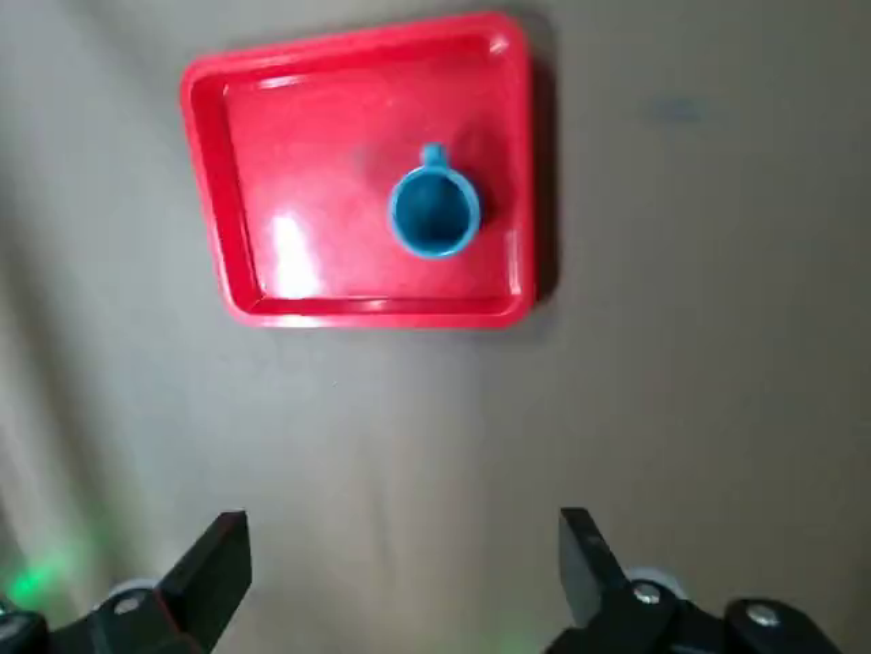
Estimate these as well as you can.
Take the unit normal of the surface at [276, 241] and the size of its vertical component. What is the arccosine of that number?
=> 1 deg
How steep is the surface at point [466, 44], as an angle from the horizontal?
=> 70 deg
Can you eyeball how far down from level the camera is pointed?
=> 66 deg
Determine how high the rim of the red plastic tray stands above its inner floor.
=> 0.03 meters
